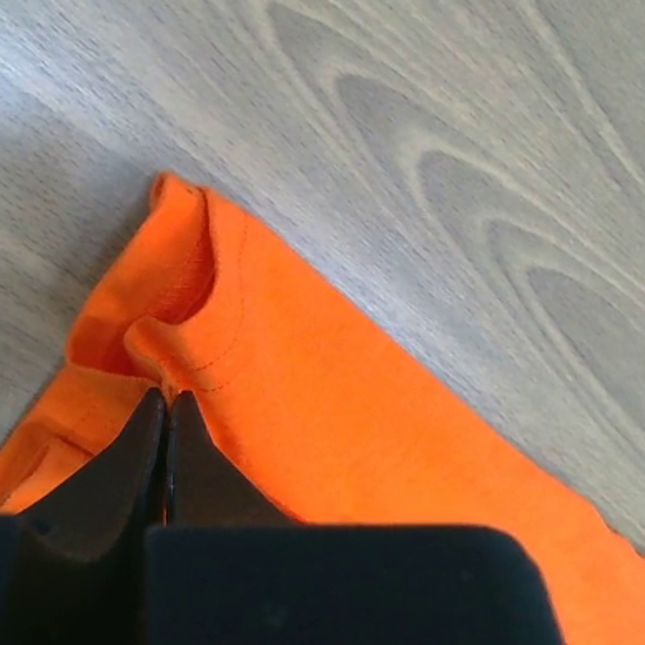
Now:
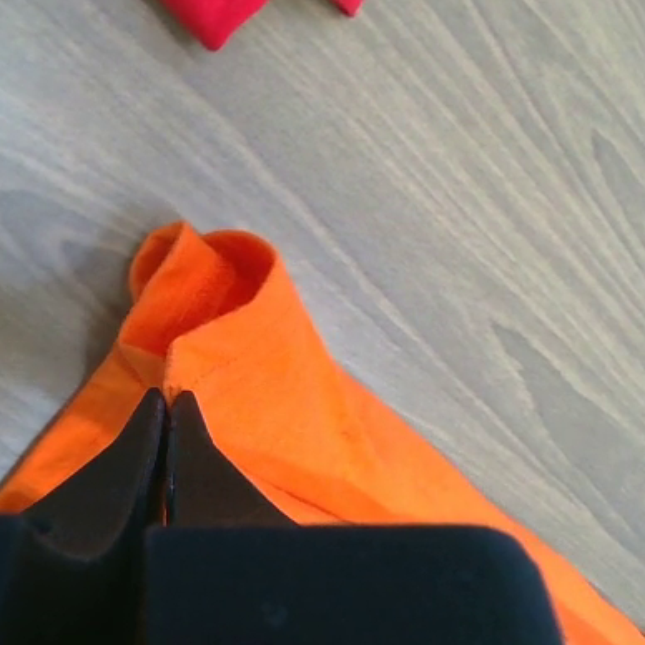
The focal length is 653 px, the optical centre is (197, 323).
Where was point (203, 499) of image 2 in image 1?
on the gripper
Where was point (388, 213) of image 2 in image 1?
[624, 21]
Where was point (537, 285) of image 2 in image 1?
out of view
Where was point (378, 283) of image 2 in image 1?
[603, 105]
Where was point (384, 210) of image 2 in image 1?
[621, 16]
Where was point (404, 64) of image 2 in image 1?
out of view
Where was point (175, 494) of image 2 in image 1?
on the gripper
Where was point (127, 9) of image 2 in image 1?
out of view
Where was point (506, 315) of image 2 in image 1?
out of view
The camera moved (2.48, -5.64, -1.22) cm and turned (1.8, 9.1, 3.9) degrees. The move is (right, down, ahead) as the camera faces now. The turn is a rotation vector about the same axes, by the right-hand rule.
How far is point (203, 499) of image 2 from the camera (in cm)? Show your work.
Same point in image 1: it moves with the camera, so can't triangulate
Estimated depth ≈ 8.6 cm
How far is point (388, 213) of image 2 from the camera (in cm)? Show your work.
Same point in image 1: (624, 21)
Lens distortion: too large to triangulate
Estimated depth ≈ 23.6 cm
